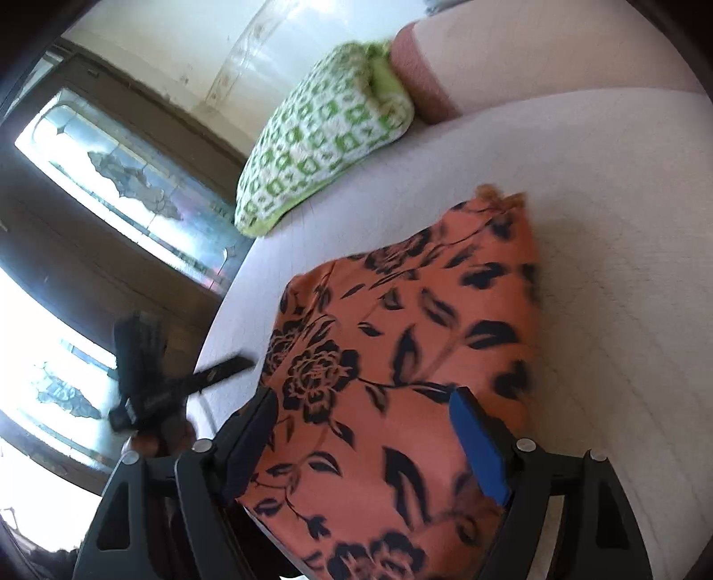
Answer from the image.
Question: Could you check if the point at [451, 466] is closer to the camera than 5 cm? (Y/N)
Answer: N

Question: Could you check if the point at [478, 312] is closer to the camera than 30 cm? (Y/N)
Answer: Y

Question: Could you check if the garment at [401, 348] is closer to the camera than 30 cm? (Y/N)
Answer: Y

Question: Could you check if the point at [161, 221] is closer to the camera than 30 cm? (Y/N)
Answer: N

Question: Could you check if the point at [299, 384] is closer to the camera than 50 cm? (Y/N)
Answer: Y

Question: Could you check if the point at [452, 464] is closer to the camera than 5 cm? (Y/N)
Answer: N

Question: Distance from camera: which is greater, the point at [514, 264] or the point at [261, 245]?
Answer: Probably the point at [261, 245].

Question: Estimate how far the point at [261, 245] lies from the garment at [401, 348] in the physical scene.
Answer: approx 64.9 cm

